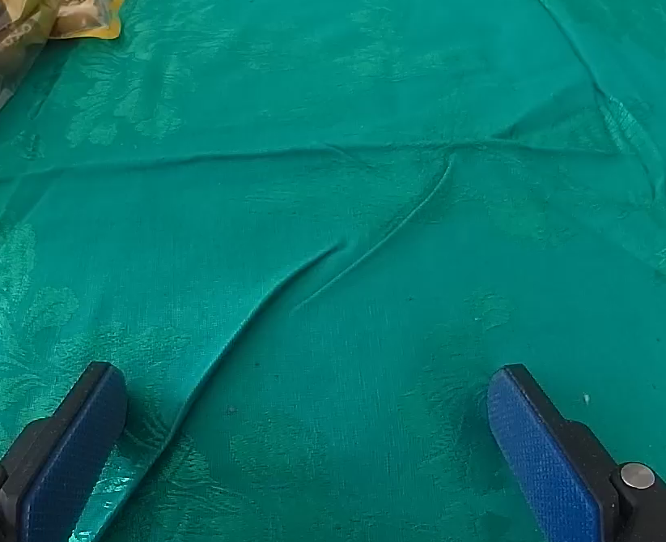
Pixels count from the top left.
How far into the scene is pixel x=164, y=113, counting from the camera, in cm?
17.3 cm.
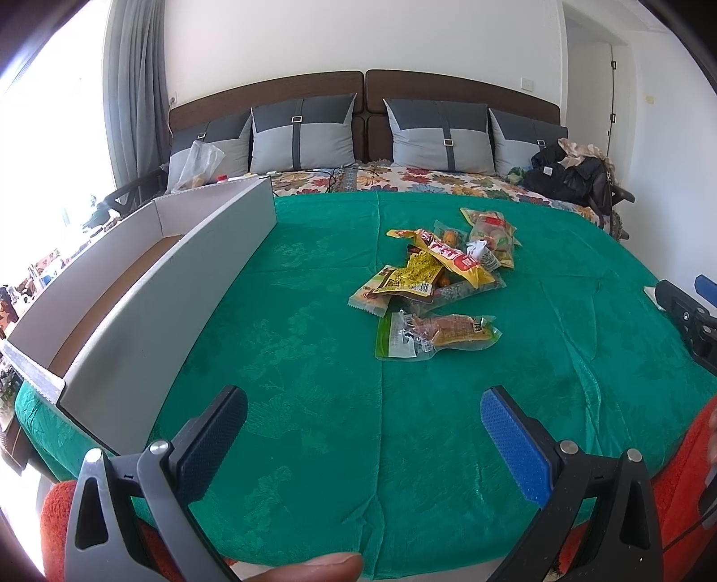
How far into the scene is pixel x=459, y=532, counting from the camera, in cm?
13.1 cm.
